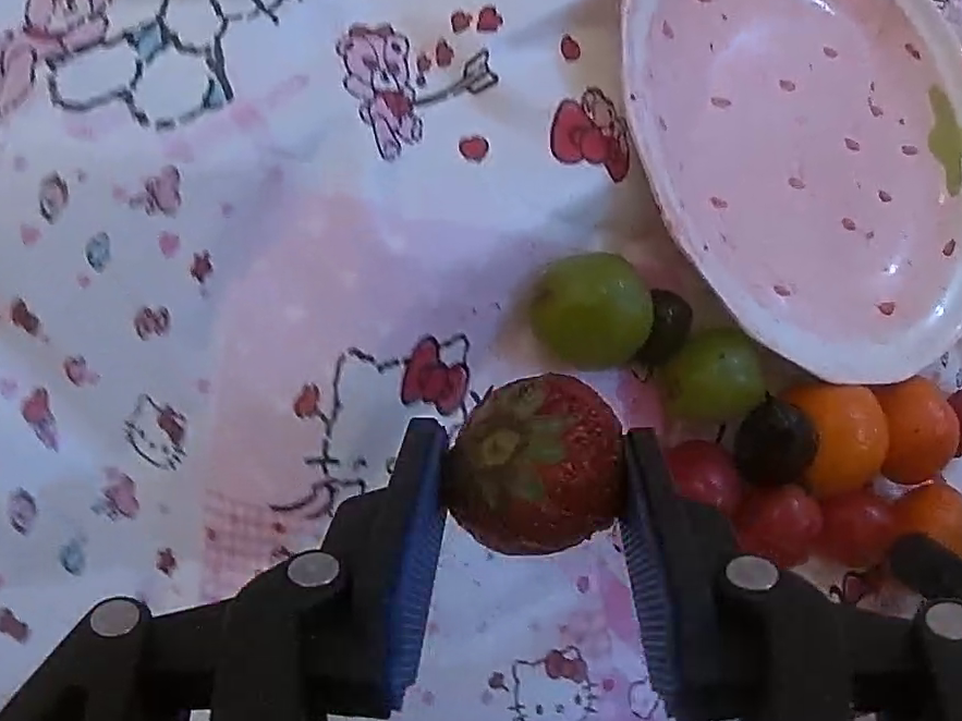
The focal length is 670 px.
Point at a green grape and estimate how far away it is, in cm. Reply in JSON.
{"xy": [588, 301], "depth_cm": 17.8}
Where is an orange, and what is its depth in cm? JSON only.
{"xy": [849, 419], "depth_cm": 19.8}
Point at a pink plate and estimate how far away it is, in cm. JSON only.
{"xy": [806, 114], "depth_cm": 25.1}
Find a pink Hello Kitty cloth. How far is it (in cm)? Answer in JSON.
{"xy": [189, 99], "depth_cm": 16.0}
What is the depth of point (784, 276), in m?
0.234
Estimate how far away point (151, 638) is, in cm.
6.5
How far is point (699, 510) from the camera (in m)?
0.093
